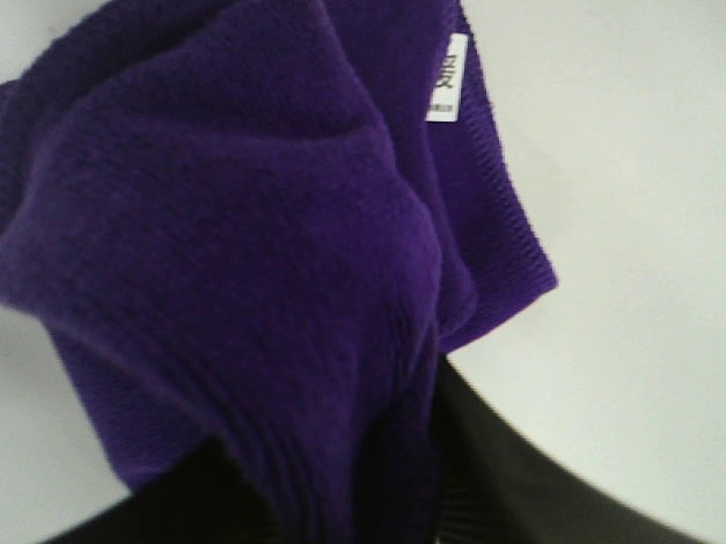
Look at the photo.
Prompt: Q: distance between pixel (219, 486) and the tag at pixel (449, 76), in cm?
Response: 14.2cm

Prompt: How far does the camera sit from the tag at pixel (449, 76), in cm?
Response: 17.6cm

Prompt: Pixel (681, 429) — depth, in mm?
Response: 228mm

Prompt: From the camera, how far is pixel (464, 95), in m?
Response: 0.181m

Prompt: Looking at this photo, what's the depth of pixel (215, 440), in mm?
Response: 85mm

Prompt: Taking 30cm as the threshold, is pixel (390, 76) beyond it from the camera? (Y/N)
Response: N

